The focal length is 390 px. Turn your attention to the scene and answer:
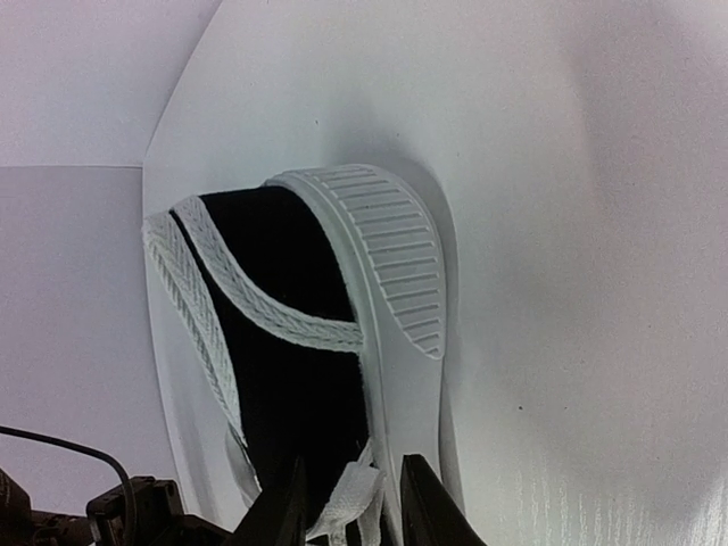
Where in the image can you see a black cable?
(68,444)

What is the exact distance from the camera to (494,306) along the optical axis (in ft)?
0.39

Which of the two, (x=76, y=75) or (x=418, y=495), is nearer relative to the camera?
(x=418, y=495)

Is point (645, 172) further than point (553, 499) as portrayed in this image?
No

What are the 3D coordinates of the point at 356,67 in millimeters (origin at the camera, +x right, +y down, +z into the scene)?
(0, -95, 163)

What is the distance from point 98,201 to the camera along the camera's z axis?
1.888ft

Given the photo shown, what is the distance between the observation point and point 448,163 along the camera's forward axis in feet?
0.42

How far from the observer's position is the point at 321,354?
99 millimetres

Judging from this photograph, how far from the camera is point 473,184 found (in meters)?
0.12

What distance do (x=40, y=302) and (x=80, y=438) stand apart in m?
0.23

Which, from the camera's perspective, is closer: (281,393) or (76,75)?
(281,393)

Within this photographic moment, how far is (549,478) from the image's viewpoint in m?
0.10

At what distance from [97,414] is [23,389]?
0.434ft

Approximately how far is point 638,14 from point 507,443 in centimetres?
13.8

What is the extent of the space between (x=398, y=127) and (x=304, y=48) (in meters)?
0.10

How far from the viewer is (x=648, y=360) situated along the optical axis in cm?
8.1

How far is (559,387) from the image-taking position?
102 millimetres

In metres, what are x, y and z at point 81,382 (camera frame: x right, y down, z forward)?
(-0.440, 0.175, 0.505)

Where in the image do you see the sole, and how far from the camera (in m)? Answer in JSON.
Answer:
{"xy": [398, 375], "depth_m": 0.110}
